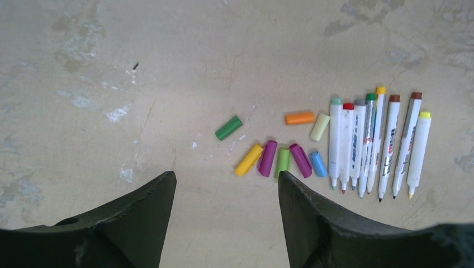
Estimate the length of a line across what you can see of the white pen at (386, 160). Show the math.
Actual span: about 13.3 cm
Opposite edges: (381, 202), (395, 95)
Span in the image = sqrt((395 - 381)^2 + (202 - 95)^2) = 108 px
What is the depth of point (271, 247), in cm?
31.4
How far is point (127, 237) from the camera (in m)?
0.08
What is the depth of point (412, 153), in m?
0.29
